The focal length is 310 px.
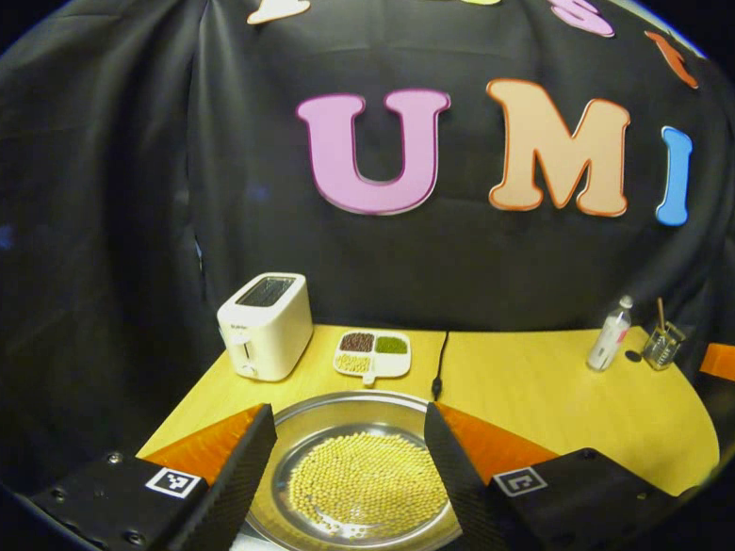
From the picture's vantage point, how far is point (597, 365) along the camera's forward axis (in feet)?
1.58

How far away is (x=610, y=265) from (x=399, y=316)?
54.8cm

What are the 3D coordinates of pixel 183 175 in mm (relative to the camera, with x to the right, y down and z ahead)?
(-482, -304, 648)

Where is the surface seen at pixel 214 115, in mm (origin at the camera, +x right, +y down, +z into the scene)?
(-376, -460, 584)

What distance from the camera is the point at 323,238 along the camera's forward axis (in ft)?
2.15

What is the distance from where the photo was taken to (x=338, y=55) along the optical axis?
485mm

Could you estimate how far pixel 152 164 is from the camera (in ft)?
1.81

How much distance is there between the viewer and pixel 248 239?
2.282ft

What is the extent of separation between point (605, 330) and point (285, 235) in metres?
0.76

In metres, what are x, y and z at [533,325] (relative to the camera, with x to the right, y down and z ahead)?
(0.407, 0.135, 0.646)

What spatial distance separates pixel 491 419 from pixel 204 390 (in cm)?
53.9

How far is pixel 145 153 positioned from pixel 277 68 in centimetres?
39.1

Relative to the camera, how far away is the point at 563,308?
61.7 cm

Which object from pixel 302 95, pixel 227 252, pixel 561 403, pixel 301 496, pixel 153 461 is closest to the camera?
pixel 153 461

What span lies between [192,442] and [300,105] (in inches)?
26.90

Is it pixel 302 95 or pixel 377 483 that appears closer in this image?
pixel 377 483

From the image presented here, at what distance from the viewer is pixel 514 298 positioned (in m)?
0.63

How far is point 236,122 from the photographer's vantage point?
1.926 feet

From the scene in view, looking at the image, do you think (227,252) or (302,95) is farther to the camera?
(227,252)

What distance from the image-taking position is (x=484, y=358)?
59.2 cm

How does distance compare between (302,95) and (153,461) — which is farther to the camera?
(302,95)

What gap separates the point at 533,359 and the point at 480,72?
696 mm

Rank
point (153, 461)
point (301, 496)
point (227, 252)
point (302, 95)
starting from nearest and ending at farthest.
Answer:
point (153, 461), point (301, 496), point (302, 95), point (227, 252)
